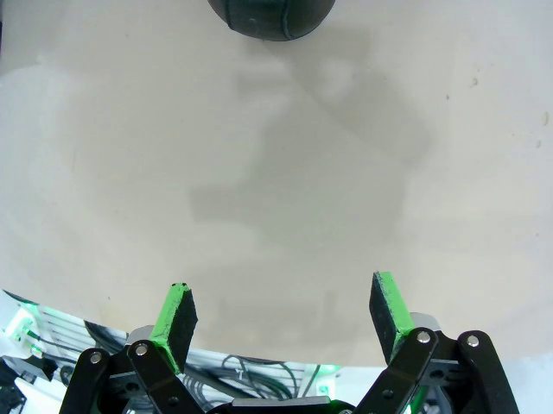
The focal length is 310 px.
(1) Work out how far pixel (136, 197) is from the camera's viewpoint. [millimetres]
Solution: That's 234 millimetres.
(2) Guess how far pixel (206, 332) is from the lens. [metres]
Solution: 0.295 metres or so.
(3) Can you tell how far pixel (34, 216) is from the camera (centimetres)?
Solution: Estimated at 25.4 centimetres.
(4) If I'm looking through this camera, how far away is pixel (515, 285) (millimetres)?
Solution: Its depth is about 245 millimetres.
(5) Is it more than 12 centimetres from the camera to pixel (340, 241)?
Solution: yes
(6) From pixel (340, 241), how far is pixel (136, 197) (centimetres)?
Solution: ~16.6 centimetres
